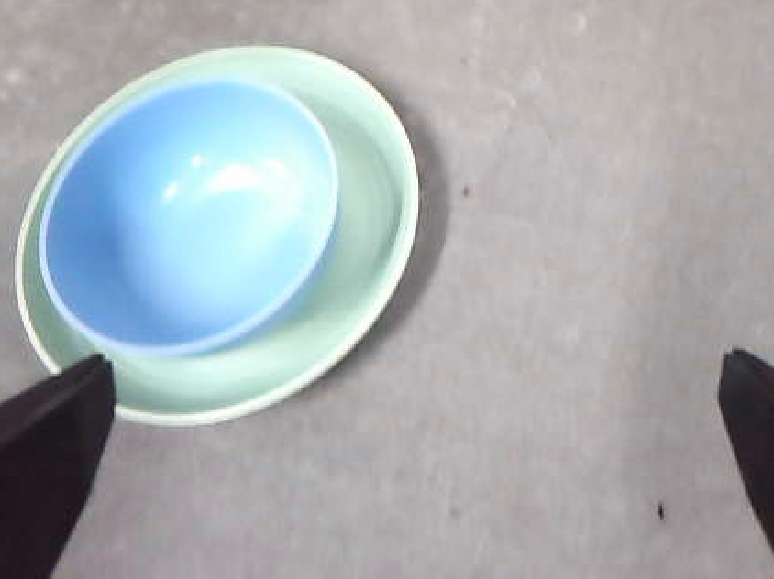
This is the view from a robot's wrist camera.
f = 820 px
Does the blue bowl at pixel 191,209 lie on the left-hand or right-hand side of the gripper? Hmm, left.
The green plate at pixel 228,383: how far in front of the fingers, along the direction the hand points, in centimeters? That'd be 21.7 cm.
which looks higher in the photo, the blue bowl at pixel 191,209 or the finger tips In the photo, the blue bowl at pixel 191,209 appears higher than the finger tips.
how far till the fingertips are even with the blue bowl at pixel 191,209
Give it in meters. 0.291 m more.
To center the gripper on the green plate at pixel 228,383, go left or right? It's left for the green plate at pixel 228,383.
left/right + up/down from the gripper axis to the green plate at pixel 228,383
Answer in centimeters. Shift 8.7 cm to the left and 15.3 cm down.
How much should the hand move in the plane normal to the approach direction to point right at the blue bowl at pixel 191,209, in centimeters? In the end effector's frame, pointing the fingers straight at the blue bowl at pixel 191,209 calls for a shift of 11.7 cm to the left and 9.7 cm down.
